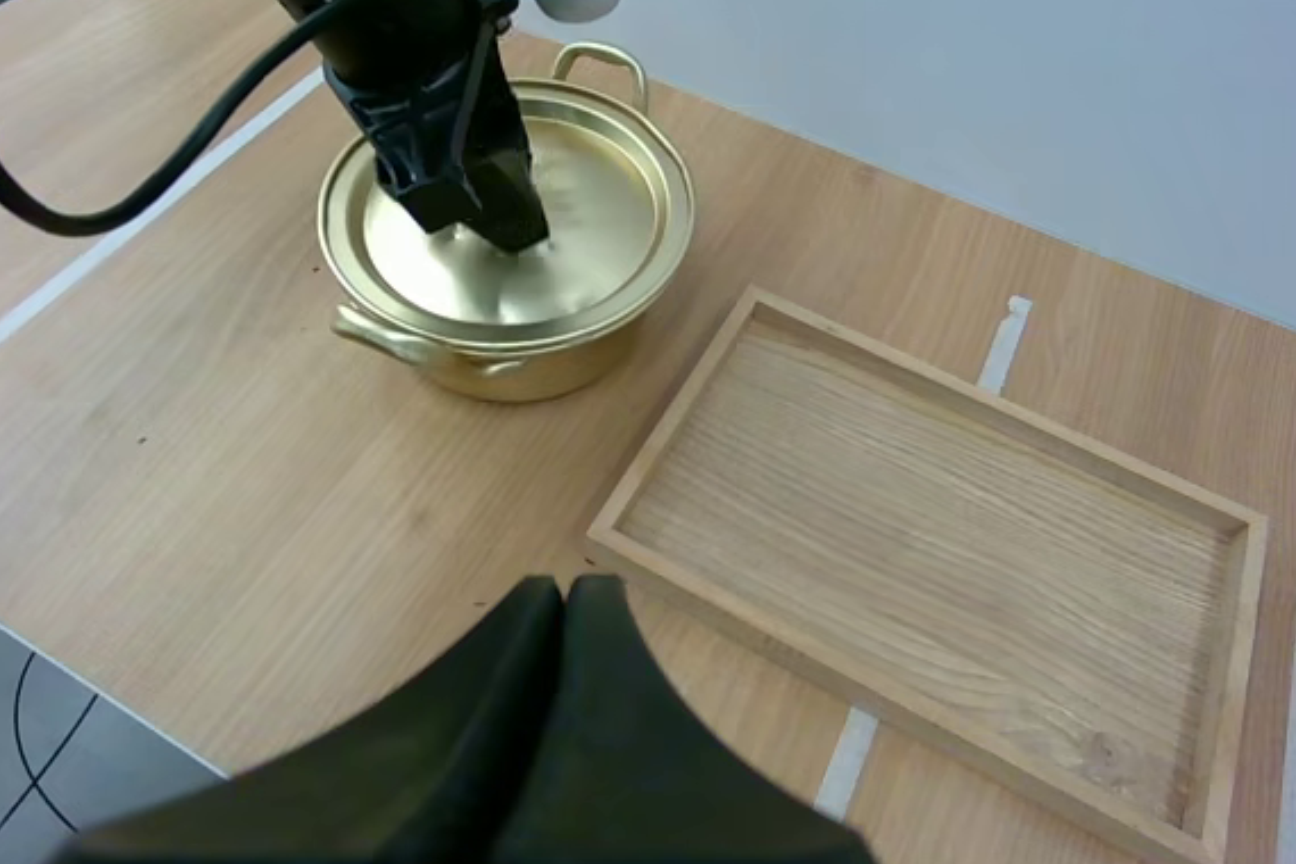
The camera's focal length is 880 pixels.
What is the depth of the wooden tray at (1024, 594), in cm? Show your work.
Physical span ≈ 25.8 cm
Edge pixels: (675, 400), (1243, 712)
Apparent span = sqrt((1243 - 675)^2 + (712 - 400)^2) = 648 px
Depth = focal length * physical span / apparent span = 880 * 25.8 / 648 = 35.0 cm
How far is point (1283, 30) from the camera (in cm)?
38.0
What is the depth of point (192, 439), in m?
0.403
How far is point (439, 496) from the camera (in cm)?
39.5
